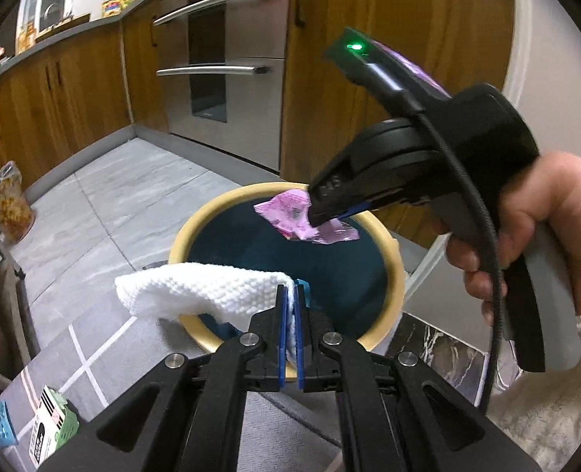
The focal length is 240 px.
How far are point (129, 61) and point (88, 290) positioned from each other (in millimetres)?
1103

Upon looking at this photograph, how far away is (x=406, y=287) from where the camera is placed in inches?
19.33

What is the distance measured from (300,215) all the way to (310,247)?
0.511ft

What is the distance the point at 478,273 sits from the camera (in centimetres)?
8.7

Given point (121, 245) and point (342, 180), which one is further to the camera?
point (121, 245)

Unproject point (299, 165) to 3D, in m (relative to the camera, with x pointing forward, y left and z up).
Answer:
(0.591, -0.023, 0.179)

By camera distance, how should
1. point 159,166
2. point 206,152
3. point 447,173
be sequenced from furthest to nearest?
1. point 159,166
2. point 206,152
3. point 447,173

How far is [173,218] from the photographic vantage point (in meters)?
0.662

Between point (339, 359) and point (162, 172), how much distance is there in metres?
0.995

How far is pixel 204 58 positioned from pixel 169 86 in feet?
0.876

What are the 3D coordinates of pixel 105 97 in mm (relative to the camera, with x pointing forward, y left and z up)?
(814, 982, 738)

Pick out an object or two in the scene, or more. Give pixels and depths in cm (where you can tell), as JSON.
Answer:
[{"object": "white paper towel", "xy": [202, 291]}, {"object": "green-and-white carton", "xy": [51, 423]}, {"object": "steel oven", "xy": [222, 67], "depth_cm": 47.4}]

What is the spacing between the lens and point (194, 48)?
52.4cm

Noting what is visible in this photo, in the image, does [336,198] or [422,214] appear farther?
[422,214]

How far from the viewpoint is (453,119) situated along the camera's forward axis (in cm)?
6.2

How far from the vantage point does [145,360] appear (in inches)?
7.11

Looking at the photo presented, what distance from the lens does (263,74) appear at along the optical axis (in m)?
0.477

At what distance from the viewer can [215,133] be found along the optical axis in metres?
0.708
